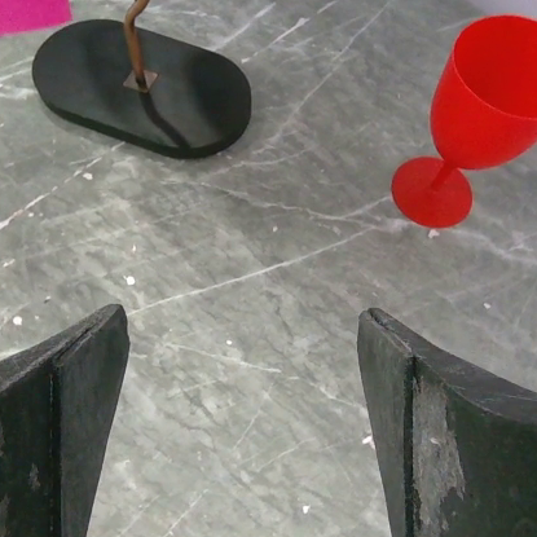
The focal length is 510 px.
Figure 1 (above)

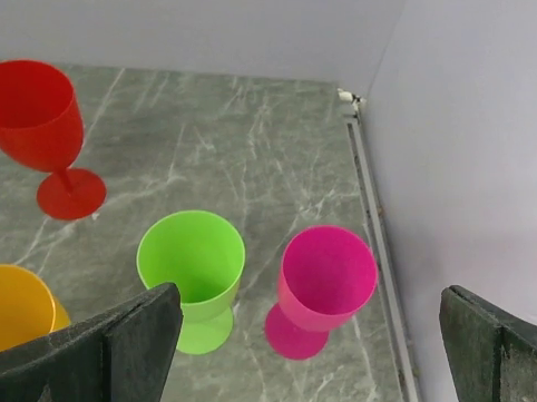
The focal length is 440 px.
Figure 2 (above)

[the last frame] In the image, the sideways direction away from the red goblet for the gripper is right.
